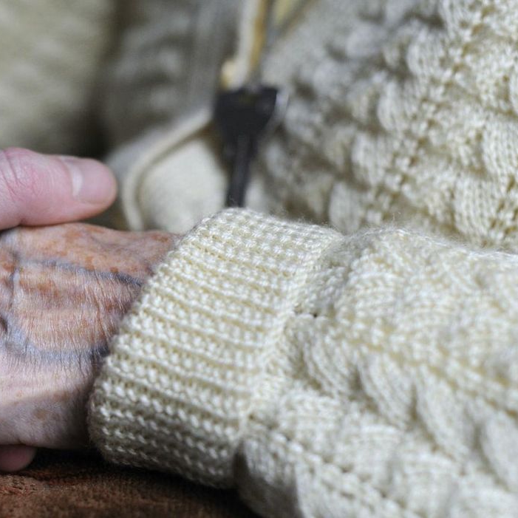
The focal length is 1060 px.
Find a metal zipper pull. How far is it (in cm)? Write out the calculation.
Pixel: (245, 130)
Edge pixels: (228, 206), (256, 83)
Size in pixels = √((256 − 228)² + (206 − 83)²) = 126 px
True size ≈ 4.9 cm
Distance = focal length × true size / size in pixels = 1060 × 4.9 / 126 = 41.2 cm
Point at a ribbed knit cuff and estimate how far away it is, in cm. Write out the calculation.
Pixel: (202, 345)
Edge pixels: (133, 464), (276, 221)
Size in pixels = √((276 − 133)² + (464 − 221)²) = 282 px
True size ≈ 8.0 cm
Distance = focal length × true size / size in pixels = 1060 × 8.0 / 282 = 30.1 cm
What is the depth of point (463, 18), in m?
0.336
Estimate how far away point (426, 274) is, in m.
0.287
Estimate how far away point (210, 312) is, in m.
0.298
